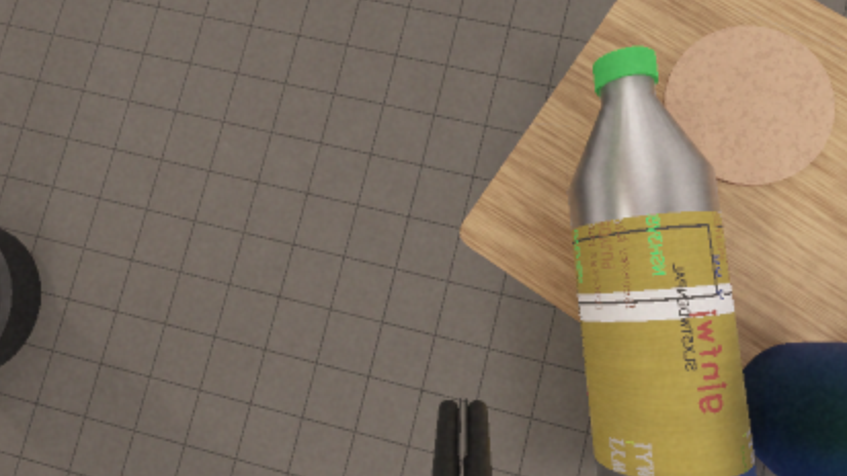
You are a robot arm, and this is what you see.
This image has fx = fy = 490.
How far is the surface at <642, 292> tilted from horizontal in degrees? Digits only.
22
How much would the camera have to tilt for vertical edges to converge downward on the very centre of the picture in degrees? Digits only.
11
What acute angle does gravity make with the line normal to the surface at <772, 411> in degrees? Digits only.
86
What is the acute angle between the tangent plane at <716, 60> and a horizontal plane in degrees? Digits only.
0
